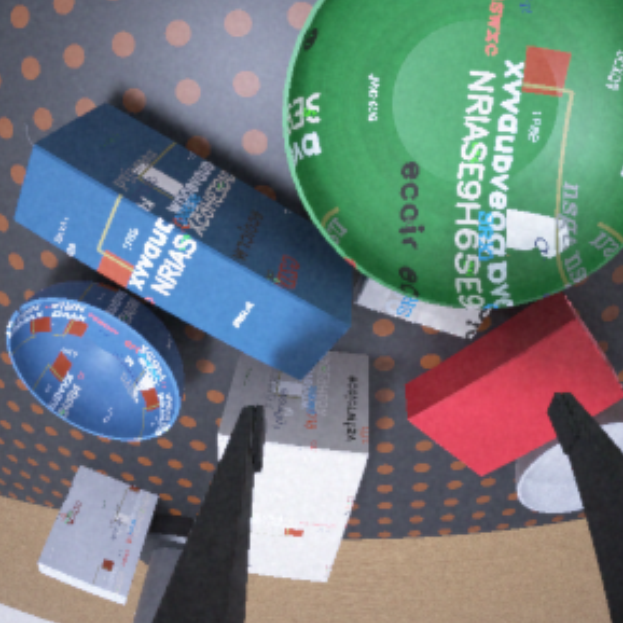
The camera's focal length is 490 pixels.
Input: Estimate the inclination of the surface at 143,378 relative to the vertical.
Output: approximately 52 deg
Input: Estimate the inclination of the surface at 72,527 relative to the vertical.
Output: approximately 0 deg
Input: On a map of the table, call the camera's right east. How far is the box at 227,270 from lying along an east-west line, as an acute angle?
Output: approximately 32 deg
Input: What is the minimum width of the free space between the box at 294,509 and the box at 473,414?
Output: approximately 2.0 centimetres
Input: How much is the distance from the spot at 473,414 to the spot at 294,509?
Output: approximately 8.6 centimetres
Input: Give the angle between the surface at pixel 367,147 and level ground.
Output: approximately 28 deg
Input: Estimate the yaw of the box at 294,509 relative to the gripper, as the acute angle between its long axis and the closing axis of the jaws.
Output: approximately 83 deg
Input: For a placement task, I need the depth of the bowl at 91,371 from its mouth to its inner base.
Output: approximately 3.2 centimetres
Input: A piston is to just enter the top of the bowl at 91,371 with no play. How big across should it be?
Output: approximately 7.8 centimetres
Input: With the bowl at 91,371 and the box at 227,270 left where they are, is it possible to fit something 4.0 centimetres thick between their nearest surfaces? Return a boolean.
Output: false
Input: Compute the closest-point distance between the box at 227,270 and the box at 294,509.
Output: approximately 2.7 centimetres
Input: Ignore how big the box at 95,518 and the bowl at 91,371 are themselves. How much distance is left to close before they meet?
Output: approximately 10.3 centimetres
